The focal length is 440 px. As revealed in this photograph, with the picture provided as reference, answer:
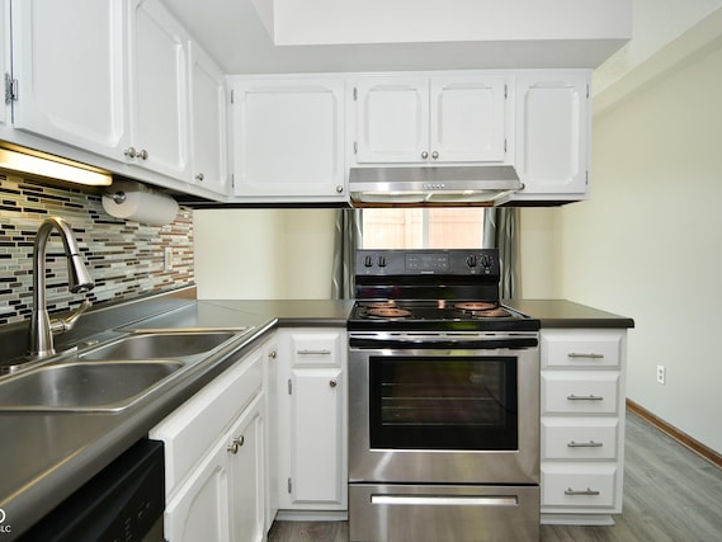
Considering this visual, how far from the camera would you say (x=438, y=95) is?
2.15m

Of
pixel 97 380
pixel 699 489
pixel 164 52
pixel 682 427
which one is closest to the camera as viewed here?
pixel 97 380

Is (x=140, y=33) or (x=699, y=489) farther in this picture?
(x=699, y=489)

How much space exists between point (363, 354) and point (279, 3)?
1578 mm

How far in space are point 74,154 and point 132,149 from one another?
22 cm

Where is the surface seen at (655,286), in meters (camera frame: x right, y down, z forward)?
(2.01, 0.10, 2.99)

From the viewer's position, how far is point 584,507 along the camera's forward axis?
1892 mm

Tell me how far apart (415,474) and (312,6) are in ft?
6.75

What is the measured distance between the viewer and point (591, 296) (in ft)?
12.3

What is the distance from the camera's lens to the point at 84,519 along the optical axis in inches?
25.3

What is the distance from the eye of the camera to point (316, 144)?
2.18 meters

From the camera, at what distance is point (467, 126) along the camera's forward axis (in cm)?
215

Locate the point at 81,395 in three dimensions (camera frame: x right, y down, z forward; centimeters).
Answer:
(-75, 33, 117)

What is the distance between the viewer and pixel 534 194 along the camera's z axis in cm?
217

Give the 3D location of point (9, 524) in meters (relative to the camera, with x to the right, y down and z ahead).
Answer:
(-0.42, 0.30, 0.52)

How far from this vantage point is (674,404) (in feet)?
9.24

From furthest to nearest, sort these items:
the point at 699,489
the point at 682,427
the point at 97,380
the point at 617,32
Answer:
1. the point at 682,427
2. the point at 699,489
3. the point at 617,32
4. the point at 97,380

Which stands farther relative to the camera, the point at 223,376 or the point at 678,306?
the point at 678,306

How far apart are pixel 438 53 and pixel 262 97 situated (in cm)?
88

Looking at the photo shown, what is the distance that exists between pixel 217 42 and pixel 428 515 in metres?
2.18

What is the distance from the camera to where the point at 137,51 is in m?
1.33

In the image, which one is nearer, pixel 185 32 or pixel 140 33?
pixel 140 33

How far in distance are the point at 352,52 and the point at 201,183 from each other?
90cm
